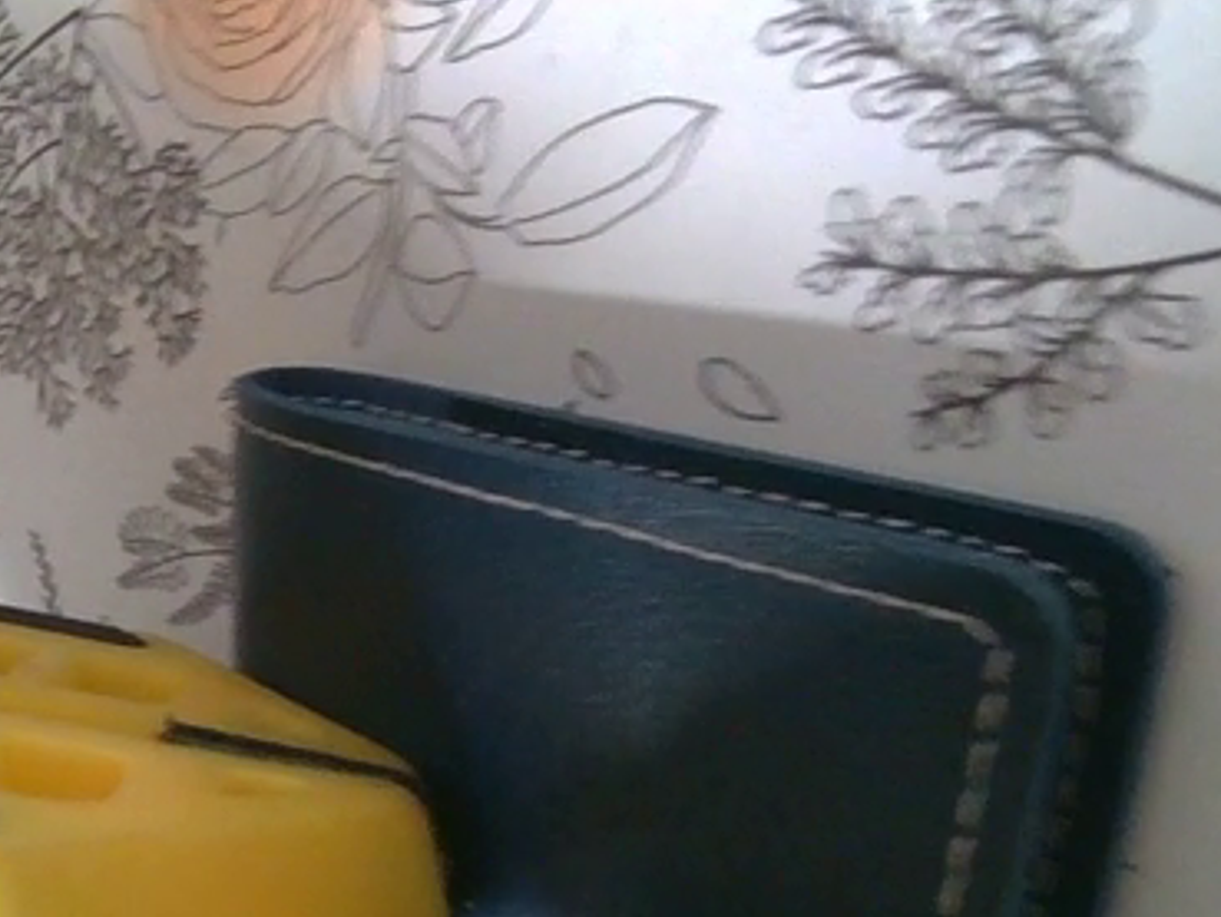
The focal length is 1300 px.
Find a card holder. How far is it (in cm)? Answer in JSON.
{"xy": [739, 733], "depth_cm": 8.4}
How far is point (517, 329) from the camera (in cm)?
10.9
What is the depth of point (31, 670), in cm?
10.9
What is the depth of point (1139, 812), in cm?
8.2
